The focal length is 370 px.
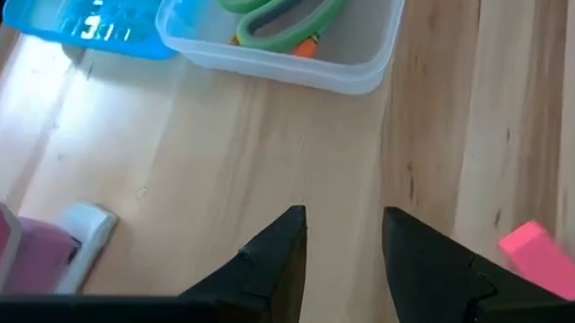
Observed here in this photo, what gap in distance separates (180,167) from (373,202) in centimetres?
11.9

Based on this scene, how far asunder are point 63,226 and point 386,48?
0.21m

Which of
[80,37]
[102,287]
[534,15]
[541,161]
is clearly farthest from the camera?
[80,37]

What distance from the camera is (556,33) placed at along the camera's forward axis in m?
0.19

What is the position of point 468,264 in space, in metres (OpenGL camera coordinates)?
(0.034, -0.020, -0.067)

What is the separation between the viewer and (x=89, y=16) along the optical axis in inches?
10.70

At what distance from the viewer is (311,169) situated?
208mm

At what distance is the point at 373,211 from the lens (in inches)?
7.53

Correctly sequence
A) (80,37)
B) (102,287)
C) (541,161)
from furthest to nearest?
(80,37)
(102,287)
(541,161)

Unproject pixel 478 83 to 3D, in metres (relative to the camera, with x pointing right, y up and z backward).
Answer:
(0.104, 0.042, -0.193)

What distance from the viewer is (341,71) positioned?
18.5 centimetres

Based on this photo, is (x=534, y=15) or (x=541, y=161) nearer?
(x=541, y=161)

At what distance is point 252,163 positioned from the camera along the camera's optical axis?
0.22 meters

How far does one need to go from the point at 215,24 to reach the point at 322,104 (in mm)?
98

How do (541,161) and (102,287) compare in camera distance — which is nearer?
(541,161)

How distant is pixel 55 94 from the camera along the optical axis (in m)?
0.28

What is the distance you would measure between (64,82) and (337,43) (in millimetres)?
202

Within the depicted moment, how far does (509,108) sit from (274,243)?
0.542 ft

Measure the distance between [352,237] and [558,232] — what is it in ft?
0.32

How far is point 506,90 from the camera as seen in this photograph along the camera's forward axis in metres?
0.19

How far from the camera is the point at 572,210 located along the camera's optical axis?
0.537ft

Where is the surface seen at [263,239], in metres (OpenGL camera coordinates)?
(-0.005, -0.017, -0.082)
